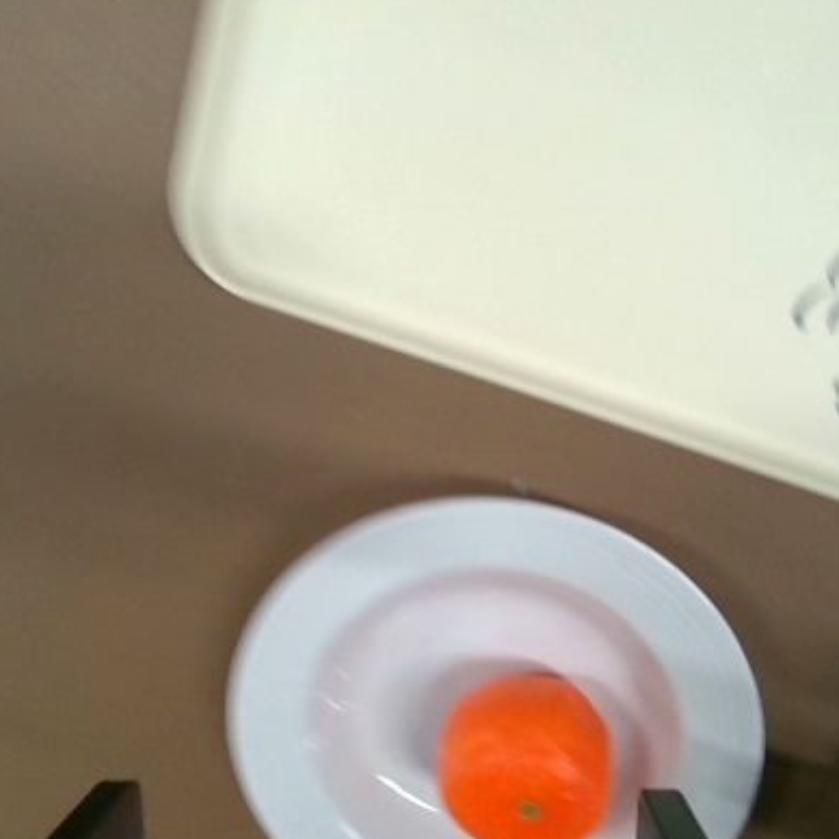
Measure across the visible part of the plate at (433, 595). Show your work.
True size ≈ 22.3 cm
Edges: (228, 726), (762, 726)
Apparent size = 762 − 228 = 534 px
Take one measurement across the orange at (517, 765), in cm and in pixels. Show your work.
True size ≈ 6.9 cm
Edges: (437, 765), (610, 765)
Apparent size = 610 − 437 = 173 px
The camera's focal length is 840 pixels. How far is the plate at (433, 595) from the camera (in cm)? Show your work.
Distance = focal length × true size ÷ apparent size = 840 × 22.3 ÷ 534 = 35.1 cm
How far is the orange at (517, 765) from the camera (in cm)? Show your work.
Distance = focal length × true size ÷ apparent size = 840 × 6.9 ÷ 173 = 33.5 cm
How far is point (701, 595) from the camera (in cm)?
32.0
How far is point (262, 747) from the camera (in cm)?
36.9
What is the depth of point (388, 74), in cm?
29.8
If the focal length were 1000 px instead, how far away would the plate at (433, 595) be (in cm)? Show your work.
Distance = focal length × true size ÷ apparent size = 1000 × 22.3 ÷ 534 = 41.8 cm
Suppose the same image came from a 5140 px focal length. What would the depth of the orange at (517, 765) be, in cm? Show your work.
Distance = focal length × true size ÷ apparent size = 5140 × 6.9 ÷ 173 = 205.0 cm
